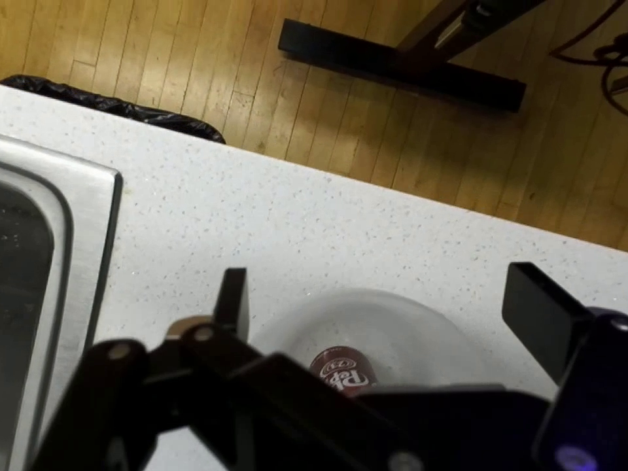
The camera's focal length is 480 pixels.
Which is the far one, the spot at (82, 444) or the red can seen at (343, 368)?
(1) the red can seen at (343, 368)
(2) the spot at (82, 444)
1
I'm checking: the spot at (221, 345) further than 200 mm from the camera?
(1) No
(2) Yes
1
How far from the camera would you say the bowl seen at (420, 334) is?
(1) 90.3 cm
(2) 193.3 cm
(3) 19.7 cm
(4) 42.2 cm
4
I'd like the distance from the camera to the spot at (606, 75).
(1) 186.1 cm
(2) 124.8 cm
2
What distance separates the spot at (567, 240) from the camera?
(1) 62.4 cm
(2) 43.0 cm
2
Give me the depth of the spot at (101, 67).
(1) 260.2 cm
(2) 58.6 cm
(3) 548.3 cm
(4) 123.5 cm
4
